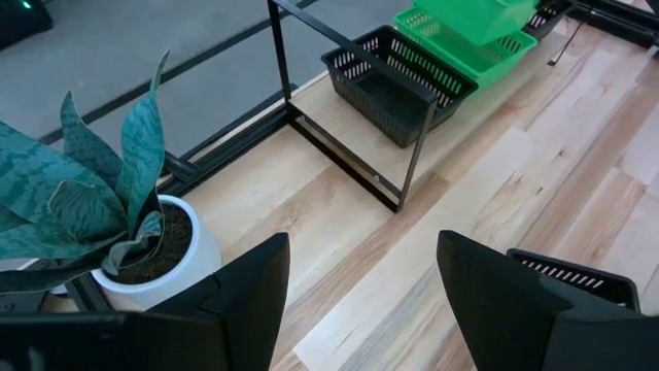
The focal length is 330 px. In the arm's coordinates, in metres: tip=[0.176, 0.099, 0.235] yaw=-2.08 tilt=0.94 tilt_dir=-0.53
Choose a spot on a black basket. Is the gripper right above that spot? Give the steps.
Black basket: at (610, 287)
Going straight down, the gripper lands at: (337, 355)
Offset right in the image ≈ 0.256 m
Offset up in the image ≈ 0.052 m
Image right, in the arm's axes = (cos(yaw), sin(yaw)) = (cos(-2.08), sin(-2.08)) = (-0.487, -0.873)
Image up, in the arm's axes = (-sin(yaw), cos(yaw)) = (0.873, -0.487)
Move = offset right · image right + offset up · image up = 0.256 · (-0.487, -0.873) + 0.052 · (0.873, -0.487) = (-0.079, -0.249) m
Target = tip + move = (0.176, 0.099) + (-0.079, -0.249) = (0.097, -0.150) m
Length of the move = √((-0.079)² + (-0.249)²) = 0.261 m
Lined up (within 0.02 m)? 0.261 ≥ 0.02, so no
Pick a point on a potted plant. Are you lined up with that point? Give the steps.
Potted plant: at (88, 216)
Going straight down, the gripper lands at: (337, 355)
Offset right in the image ≈ -0.173 m
Offset up in the image ≈ 0.062 m
Image right, in the arm's axes = (cos(yaw), sin(yaw)) = (cos(-2.08), sin(-2.08)) = (-0.487, -0.873)
Image up, in the arm's axes = (-sin(yaw), cos(yaw)) = (0.873, -0.487)
Move = offset right · image right + offset up · image up = -0.173 · (-0.487, -0.873) + 0.062 · (0.873, -0.487) = (0.138, 0.121) m
Target = tip + move = (0.176, 0.099) + (0.138, 0.121) = (0.314, 0.220) m
Length of the move = √(0.138² + 0.121²) = 0.184 m
Lined up (within 0.02 m)? 0.184 ≥ 0.02, so no
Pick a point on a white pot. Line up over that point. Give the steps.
White pot: at (200, 263)
Going straight down, the gripper lands at: (337, 355)
Offset right in the image ≈ -0.132 m
Offset up in the image ≈ 0.073 m
Image right, in the arm's axes = (cos(yaw), sin(yaw)) = (cos(-2.08), sin(-2.08)) = (-0.487, -0.873)
Image up, in the arm's axes = (-sin(yaw), cos(yaw)) = (0.873, -0.487)
Move = offset right · image right + offset up · image up = -0.132 · (-0.487, -0.873) + 0.073 · (0.873, -0.487) = (0.128, 0.080) m
Target = tip + move = (0.176, 0.099) + (0.128, 0.080) = (0.304, 0.179) m
Length of the move = √(0.128² + 0.080²) = 0.151 m
Lined up to begin with (within 0.02 m)? 0.151 ≥ 0.02, so no
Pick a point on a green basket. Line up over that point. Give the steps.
Green basket: at (484, 20)
Going straight down, the gripper lands at: (337, 355)
Offset right in the image ≈ 0.157 m
Offset up in the image ≈ 0.310 m
Image right, in the arm's axes = (cos(yaw), sin(yaw)) = (cos(-2.08), sin(-2.08)) = (-0.487, -0.873)
Image up, in the arm's axes = (-sin(yaw), cos(yaw)) = (0.873, -0.487)
Move = offset right · image right + offset up · image up = 0.157 · (-0.487, -0.873) + 0.310 · (0.873, -0.487) = (0.194, -0.288) m
Target = tip + move = (0.176, 0.099) + (0.194, -0.288) = (0.370, -0.189) m
Length of the move = √(0.194² + (-0.288)²) = 0.347 m
Lined up to begin with (within 0.02 m)? 0.347 ≥ 0.02, so no
